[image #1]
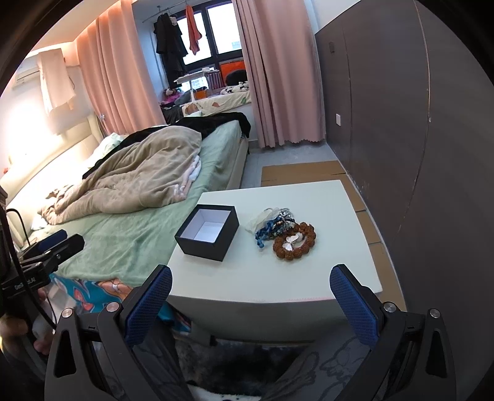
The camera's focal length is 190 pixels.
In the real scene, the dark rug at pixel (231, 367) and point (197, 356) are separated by 14.6 cm, point to point.
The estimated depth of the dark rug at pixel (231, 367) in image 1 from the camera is 52.6 cm.
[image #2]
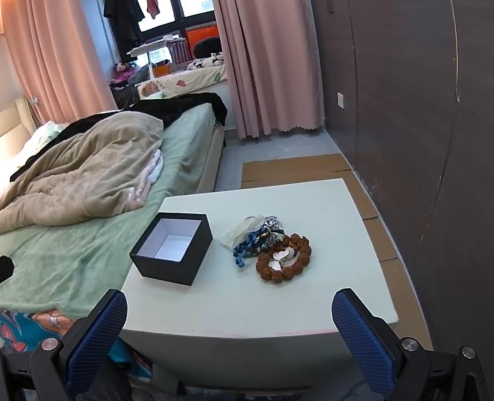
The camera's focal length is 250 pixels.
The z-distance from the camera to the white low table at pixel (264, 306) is 33.0 cm.
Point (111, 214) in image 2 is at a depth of 59.2 cm.
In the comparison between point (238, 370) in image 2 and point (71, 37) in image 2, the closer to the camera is point (238, 370) in image 2.
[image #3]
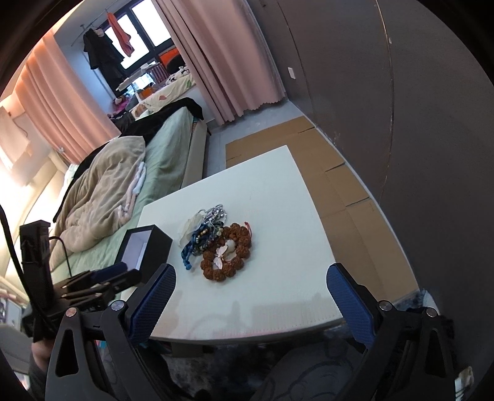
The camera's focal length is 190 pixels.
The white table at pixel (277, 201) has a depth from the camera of 33.1 cm.
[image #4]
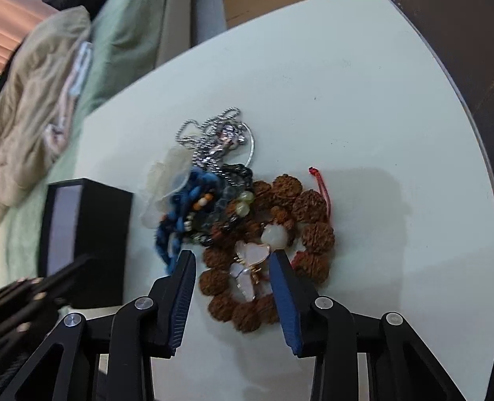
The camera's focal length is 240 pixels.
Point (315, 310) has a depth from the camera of 7.3 cm.
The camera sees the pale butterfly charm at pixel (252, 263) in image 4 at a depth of 14.8 cm.
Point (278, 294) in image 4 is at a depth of 9.7 cm.
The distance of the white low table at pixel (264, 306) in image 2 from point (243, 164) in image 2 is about 141.3 cm.
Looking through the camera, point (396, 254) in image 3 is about 54.6 cm away.
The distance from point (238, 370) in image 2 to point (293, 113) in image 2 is 181.4 cm.
